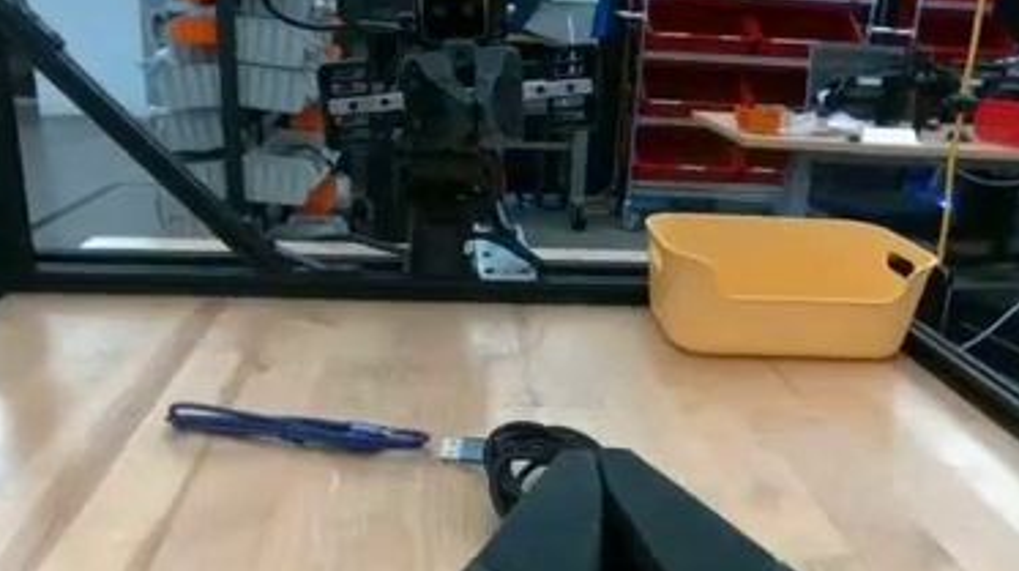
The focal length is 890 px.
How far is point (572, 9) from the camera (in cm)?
401.8
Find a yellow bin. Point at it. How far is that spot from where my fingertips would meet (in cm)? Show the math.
Where the fingertips would meet: pixel (588, 481), depth: about 10.9 cm
Yellow bin: pixel (777, 260), depth: about 73.7 cm
Ahead = object depth - fingertip depth = 73.7 - 10.9 = 62.8 cm
Right of the fingertips: about 21.9 cm
Down from the fingertips: about -7.7 cm
Straight-line distance = sqrt(ahead^2 + right^2 + down^2) = sqrt(62.8^2 + 21.9^2 + (-7.7)^2) = 67.0 cm
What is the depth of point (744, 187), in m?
4.528
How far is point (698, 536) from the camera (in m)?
0.079
